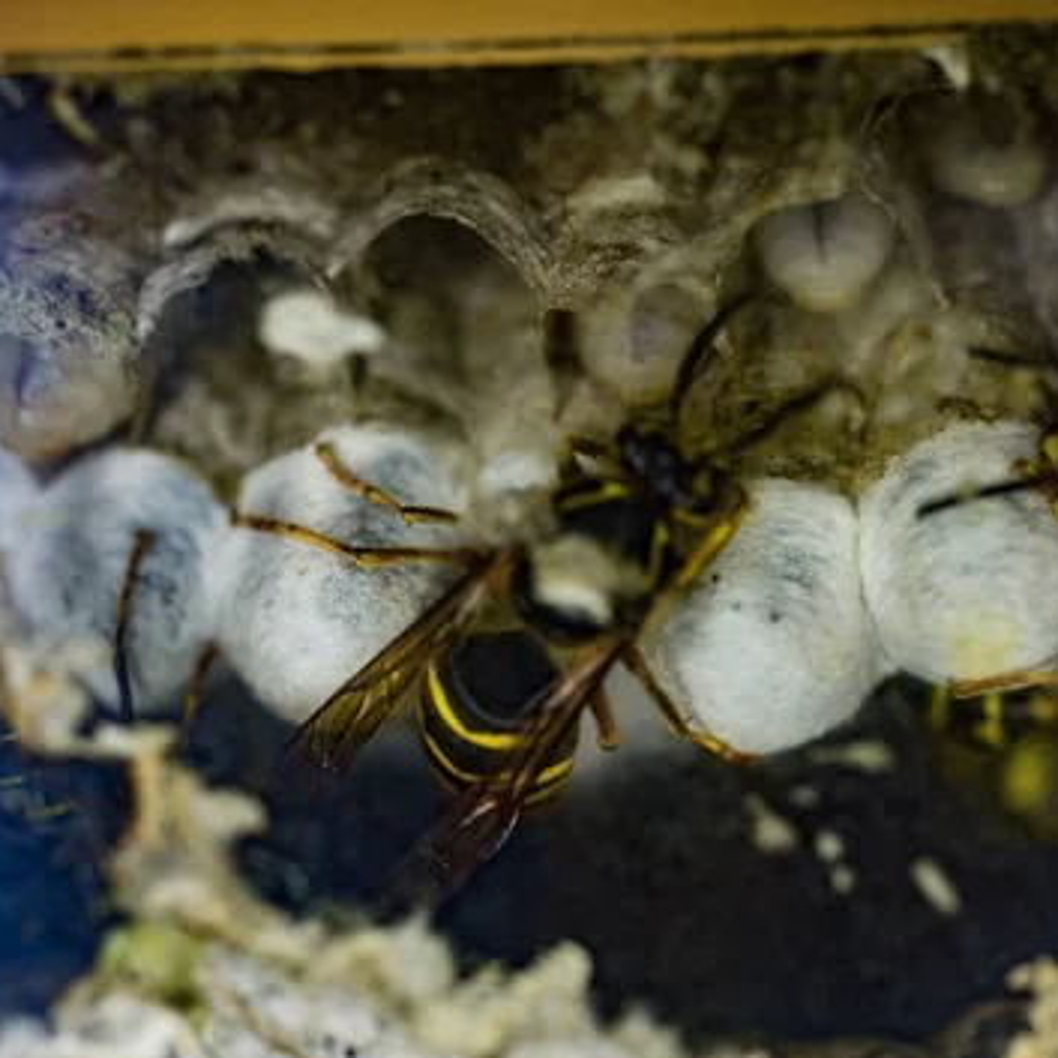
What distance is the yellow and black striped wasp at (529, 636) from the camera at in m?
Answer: ~0.054 m
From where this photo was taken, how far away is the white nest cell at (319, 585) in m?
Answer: ~0.054 m
